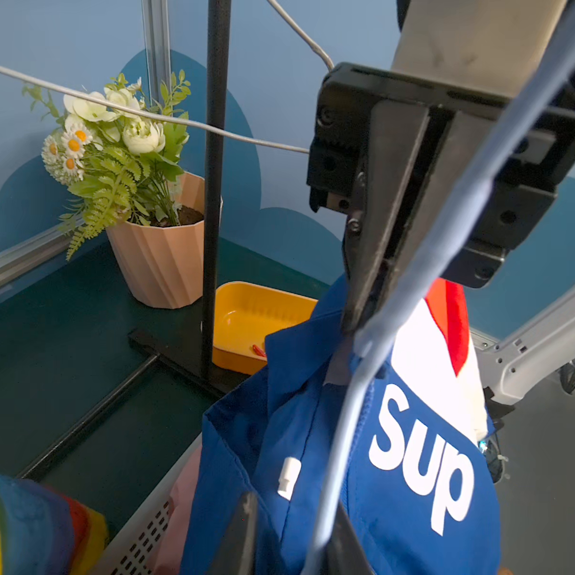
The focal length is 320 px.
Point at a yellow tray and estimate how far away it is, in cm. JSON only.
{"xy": [253, 310], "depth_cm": 63.3}
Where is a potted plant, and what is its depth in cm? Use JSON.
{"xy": [113, 154], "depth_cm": 37.6}
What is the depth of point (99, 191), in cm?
36.2
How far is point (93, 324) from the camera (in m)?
0.545
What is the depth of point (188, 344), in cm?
55.7
